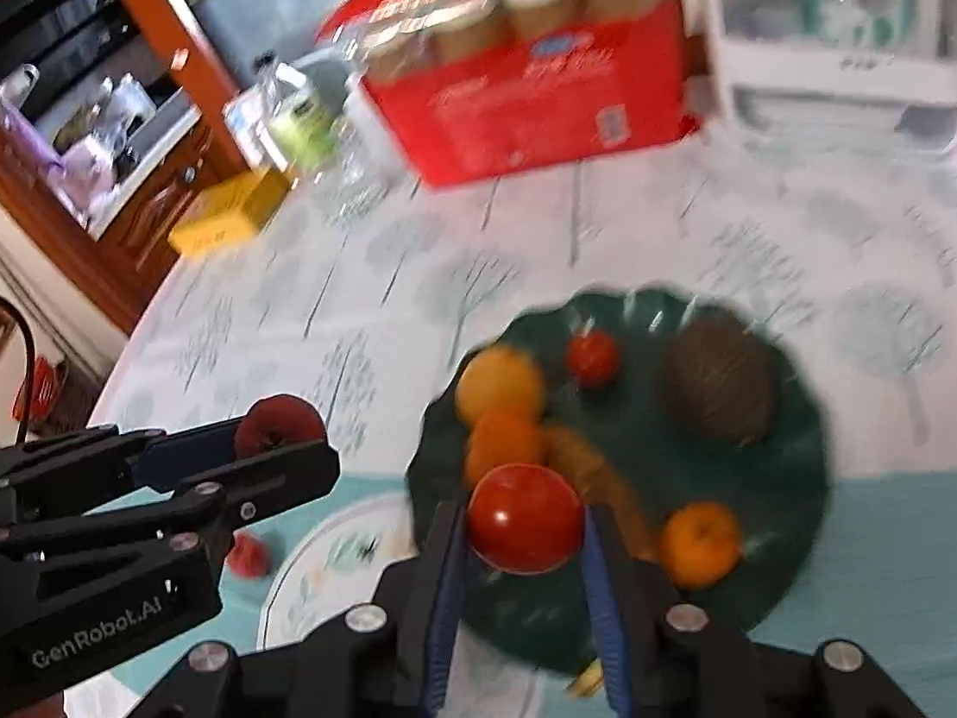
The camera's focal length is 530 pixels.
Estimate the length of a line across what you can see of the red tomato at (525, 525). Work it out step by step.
Real span ~ 2.7 cm
Edges: (525, 462), (525, 575)
Apparent span = 575 - 462 = 113 px
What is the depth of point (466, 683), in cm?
25.8
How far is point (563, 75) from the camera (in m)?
0.401
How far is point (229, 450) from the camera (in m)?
0.163
